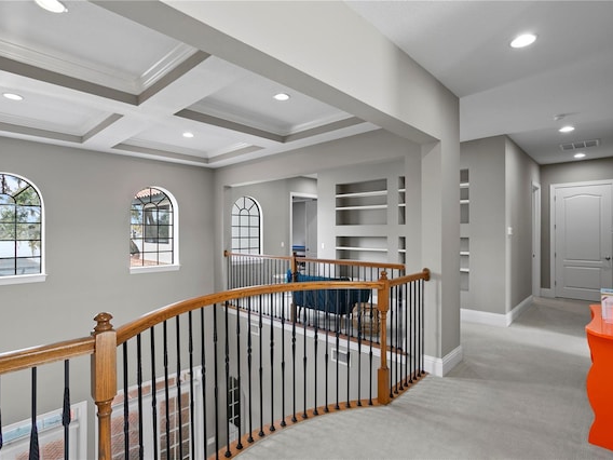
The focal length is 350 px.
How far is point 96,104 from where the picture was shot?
3349mm

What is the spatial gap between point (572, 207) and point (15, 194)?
8967 mm

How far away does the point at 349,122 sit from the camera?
4124mm

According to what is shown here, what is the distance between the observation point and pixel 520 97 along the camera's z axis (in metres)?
3.54

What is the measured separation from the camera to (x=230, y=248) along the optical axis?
6.67 metres

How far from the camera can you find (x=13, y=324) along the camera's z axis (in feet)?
14.9

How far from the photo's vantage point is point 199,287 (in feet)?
21.3

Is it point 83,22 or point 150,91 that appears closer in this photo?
point 83,22

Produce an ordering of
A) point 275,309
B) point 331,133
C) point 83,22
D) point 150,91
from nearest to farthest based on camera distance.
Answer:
point 83,22 → point 150,91 → point 331,133 → point 275,309

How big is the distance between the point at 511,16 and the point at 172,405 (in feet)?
22.8

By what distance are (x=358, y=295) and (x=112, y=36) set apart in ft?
10.9

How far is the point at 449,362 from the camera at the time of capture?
3.34m

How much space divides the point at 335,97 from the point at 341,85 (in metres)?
0.11

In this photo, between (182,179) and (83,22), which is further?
(182,179)

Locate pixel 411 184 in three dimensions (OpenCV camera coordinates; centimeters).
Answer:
(125, -55, 422)

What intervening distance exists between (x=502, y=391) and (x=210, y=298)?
254 cm

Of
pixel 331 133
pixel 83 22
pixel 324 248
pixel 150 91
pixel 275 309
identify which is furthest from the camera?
pixel 324 248

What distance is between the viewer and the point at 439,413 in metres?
2.54

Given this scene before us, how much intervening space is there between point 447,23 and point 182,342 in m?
6.11

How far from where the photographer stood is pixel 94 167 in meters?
5.30

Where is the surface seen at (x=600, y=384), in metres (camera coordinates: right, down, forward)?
(1.75, 0.92, 2.12)

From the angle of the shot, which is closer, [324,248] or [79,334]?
[79,334]

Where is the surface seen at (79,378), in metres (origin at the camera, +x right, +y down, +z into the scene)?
(-3.21, 2.10, 4.98)
